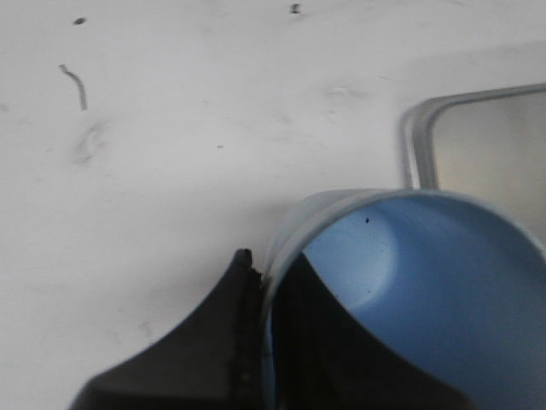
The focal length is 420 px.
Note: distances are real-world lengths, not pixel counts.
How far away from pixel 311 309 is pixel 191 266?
199 millimetres

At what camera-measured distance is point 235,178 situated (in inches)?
11.14

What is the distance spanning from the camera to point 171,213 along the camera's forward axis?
278mm

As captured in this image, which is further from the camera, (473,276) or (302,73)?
(302,73)

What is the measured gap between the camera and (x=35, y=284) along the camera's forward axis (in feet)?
0.879

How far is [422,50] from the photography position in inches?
11.72

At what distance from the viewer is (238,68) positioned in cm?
29.0

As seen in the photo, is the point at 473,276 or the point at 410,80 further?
the point at 410,80

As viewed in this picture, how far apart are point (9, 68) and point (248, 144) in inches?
6.53

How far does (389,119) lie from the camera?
0.958 feet

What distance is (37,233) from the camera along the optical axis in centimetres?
27.1

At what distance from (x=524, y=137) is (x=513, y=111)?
0.017 meters

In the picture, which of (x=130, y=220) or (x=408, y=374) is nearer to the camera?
(x=408, y=374)

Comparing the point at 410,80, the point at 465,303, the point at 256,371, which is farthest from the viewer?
the point at 410,80

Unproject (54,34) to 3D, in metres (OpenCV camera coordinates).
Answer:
(-0.148, -0.102, 0.284)

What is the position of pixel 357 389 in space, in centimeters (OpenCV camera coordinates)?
(1.2, 2.9, 6.1)

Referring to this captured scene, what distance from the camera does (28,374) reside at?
26.2 centimetres

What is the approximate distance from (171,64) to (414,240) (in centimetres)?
19.9

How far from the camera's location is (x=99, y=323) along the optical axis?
0.880 feet

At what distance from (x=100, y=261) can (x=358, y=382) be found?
0.800 ft

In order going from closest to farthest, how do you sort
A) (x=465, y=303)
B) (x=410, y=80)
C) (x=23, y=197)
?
1. (x=465, y=303)
2. (x=23, y=197)
3. (x=410, y=80)

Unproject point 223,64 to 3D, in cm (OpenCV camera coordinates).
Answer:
(-3.5, -8.4, 29.0)

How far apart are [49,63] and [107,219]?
0.366ft
